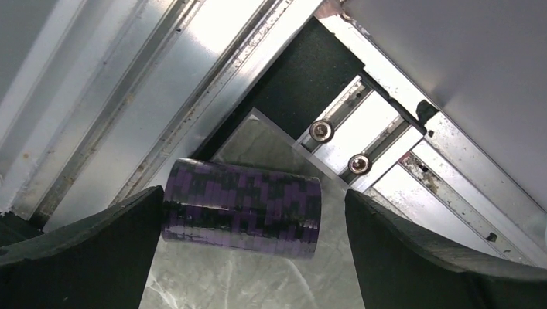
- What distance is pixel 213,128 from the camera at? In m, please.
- Pixel 213,128 sits about 0.164 m away.
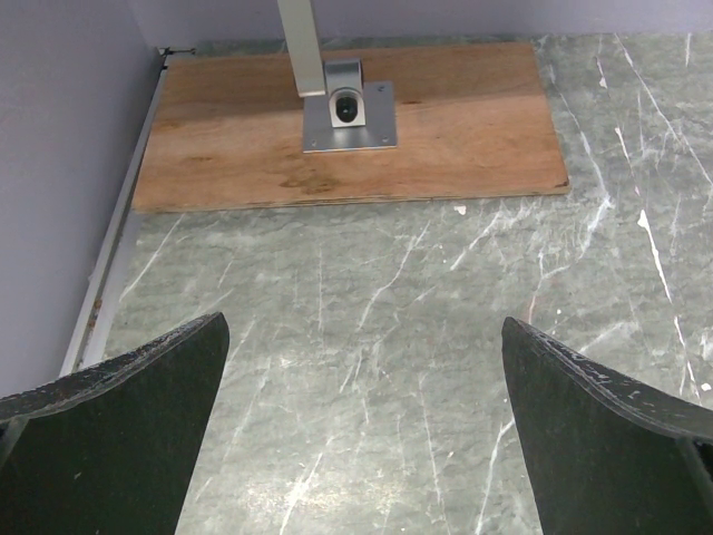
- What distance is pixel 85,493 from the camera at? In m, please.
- Pixel 85,493 sits about 0.082 m away.
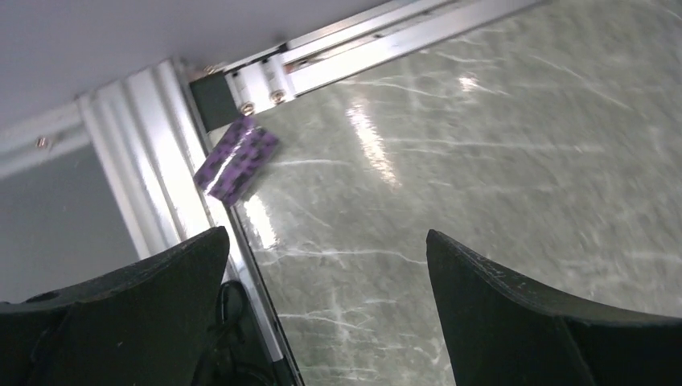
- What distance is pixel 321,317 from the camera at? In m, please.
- Pixel 321,317 sits about 0.309 m away.
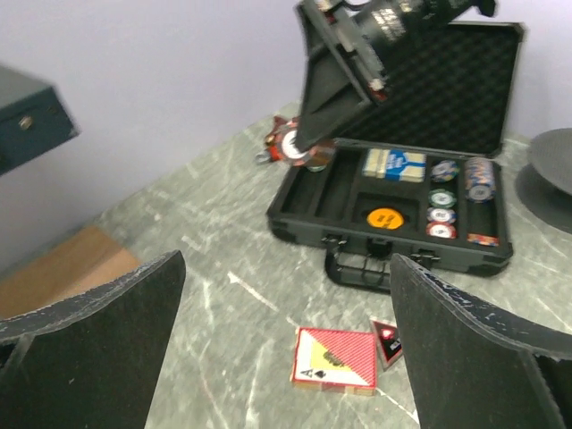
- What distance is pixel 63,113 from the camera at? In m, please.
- Pixel 63,113 sits about 0.303 m away.
